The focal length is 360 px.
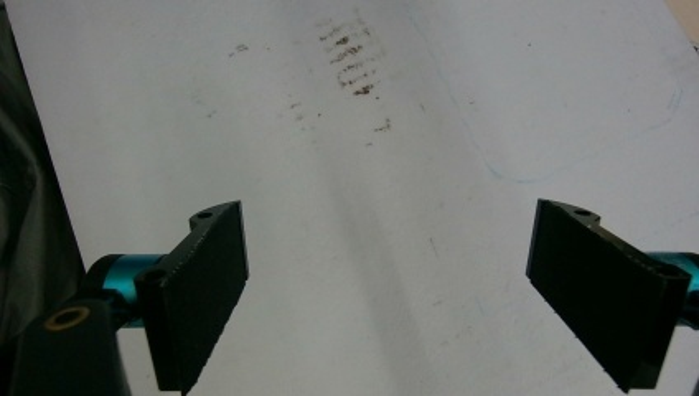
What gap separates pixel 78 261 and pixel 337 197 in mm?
206

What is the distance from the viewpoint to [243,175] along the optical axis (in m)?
0.267

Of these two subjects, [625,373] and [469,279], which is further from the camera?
[469,279]

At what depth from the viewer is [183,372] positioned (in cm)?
6.8

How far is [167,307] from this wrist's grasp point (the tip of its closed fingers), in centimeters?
6.5

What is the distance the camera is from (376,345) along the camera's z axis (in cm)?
25.0

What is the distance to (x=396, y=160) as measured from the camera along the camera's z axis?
27.1 centimetres

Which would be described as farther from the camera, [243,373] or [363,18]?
[363,18]

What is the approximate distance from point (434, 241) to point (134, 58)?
0.273 m

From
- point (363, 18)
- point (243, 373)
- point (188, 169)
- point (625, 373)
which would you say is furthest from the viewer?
point (363, 18)

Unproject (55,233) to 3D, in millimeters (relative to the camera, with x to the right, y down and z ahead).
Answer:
(-233, 29, 282)

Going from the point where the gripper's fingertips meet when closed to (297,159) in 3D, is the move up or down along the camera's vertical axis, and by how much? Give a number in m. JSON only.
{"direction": "up", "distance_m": 0.035}

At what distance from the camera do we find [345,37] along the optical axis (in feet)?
0.943

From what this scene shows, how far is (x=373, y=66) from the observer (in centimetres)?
28.4

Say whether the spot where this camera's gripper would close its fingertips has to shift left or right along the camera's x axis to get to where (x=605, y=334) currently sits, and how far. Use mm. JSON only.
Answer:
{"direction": "right", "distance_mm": 46}

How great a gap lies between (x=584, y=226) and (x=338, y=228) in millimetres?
191

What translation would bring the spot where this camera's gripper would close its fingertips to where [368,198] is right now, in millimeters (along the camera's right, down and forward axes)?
(6, -6, 154)

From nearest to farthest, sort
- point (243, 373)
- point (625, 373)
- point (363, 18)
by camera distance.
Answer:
point (625, 373) < point (243, 373) < point (363, 18)

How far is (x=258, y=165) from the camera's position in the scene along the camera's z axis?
26.9cm

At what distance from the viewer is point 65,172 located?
267mm

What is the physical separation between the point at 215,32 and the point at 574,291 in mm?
301

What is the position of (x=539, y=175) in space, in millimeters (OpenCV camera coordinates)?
(146, -17, 273)

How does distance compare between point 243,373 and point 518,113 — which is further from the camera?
point 518,113

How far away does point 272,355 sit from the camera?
9.70 inches

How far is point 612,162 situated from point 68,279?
43.1 centimetres

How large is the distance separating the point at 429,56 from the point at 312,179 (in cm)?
13.6

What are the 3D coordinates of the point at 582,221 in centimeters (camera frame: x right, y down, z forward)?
(5.5, 0.6, 8.4)
